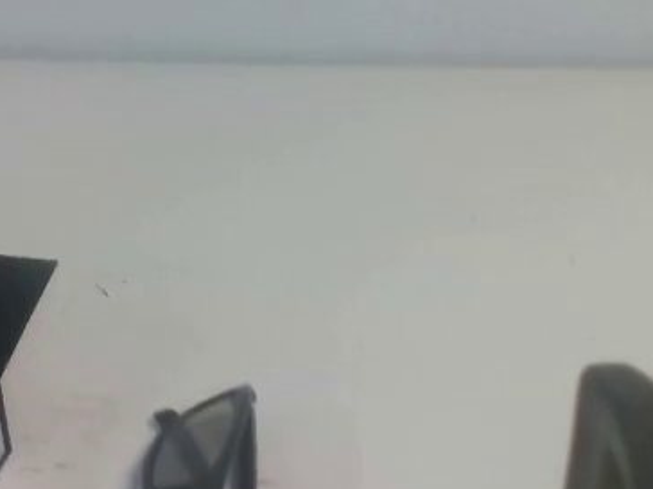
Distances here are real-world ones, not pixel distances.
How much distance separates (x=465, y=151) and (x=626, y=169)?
9.1cm

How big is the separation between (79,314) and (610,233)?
0.904 ft

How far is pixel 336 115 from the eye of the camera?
2.291ft

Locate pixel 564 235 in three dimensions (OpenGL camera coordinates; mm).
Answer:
(123, 5, -575)

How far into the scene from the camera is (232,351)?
0.479 meters

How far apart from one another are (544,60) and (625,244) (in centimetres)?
22.0

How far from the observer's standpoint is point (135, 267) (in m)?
0.537

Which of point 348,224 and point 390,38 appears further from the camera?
point 390,38

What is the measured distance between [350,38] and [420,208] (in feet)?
0.632

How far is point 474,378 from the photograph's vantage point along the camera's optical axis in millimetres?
469

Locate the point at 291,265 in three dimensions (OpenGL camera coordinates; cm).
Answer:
(-1.8, -1.1, -54.2)

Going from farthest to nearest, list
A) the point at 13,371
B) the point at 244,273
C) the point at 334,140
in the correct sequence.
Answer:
1. the point at 334,140
2. the point at 244,273
3. the point at 13,371

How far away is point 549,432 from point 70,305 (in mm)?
225

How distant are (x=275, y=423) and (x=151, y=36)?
1.282ft

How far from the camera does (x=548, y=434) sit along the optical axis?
0.438m

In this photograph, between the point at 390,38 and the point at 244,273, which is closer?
the point at 244,273

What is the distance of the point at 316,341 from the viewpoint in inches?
19.23

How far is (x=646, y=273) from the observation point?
545 mm

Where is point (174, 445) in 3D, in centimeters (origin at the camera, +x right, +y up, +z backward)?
(-6.0, -7.9, -42.1)

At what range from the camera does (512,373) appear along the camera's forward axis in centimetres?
47.2

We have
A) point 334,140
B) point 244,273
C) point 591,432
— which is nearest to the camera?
point 591,432

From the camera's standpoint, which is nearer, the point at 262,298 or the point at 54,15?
the point at 262,298

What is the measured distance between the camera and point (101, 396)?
451 millimetres
